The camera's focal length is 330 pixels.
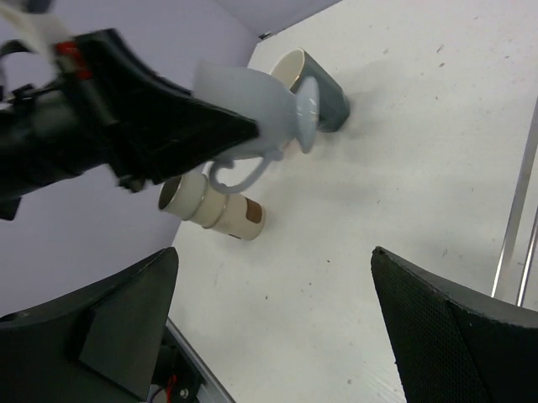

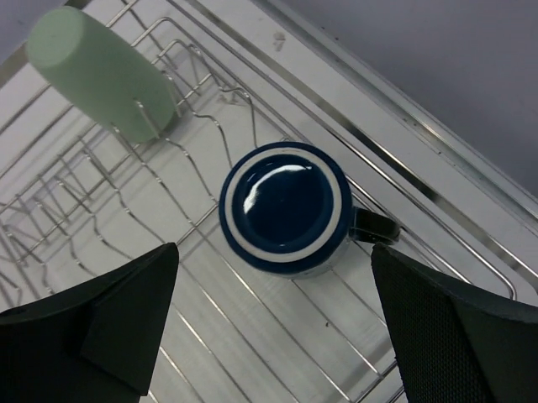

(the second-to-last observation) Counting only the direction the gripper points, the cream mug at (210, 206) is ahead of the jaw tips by 23.0 cm.
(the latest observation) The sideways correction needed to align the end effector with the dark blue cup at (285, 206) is 0.7 cm to the right.
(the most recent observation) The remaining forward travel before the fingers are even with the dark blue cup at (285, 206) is 4.5 cm.
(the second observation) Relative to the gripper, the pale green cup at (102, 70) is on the left.
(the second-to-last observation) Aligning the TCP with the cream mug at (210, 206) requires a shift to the left.
